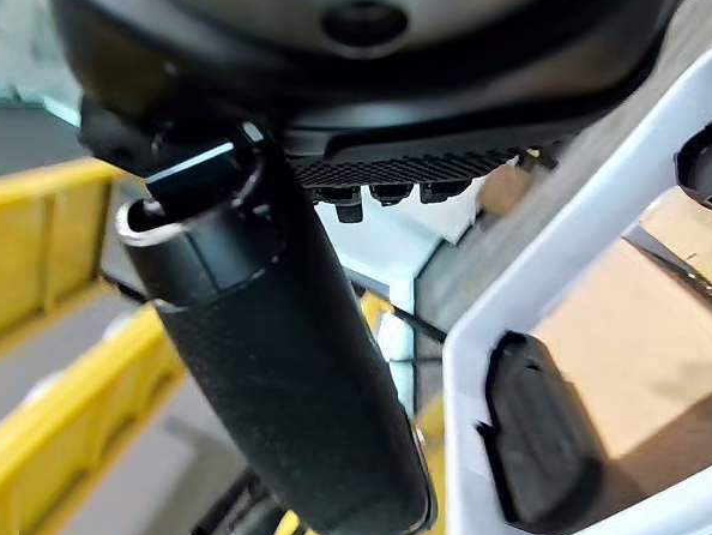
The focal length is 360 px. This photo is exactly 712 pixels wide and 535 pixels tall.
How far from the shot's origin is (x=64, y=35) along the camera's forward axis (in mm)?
47

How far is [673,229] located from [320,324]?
56.6 centimetres

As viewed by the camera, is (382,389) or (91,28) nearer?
(91,28)

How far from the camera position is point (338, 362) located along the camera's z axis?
6.8cm

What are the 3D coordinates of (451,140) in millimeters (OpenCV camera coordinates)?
(16, -22, 62)

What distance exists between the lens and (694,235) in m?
0.427

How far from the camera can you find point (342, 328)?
2.70 inches

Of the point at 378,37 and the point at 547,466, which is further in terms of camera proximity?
the point at 547,466

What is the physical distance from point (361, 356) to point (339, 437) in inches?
0.69

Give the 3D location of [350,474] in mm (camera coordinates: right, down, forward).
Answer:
(-1, 45, 78)

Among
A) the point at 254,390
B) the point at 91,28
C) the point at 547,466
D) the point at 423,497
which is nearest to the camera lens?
the point at 91,28

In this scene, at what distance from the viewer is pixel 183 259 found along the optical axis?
0.057 metres

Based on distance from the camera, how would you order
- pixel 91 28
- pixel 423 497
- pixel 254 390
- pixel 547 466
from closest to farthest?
pixel 91 28 → pixel 254 390 → pixel 423 497 → pixel 547 466

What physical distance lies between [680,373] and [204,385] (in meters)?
0.452

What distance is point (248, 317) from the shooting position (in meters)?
0.061

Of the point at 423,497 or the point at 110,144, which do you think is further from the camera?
the point at 423,497

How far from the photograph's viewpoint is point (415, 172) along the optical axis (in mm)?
78

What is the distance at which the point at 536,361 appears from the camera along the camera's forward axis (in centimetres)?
51.3

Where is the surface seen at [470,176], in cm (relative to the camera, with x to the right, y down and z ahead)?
(2.6, -2.1, 8.4)

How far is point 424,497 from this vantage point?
9.3 cm

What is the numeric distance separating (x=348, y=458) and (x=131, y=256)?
5.8 cm

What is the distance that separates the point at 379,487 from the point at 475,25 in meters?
0.089

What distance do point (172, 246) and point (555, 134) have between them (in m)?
0.066
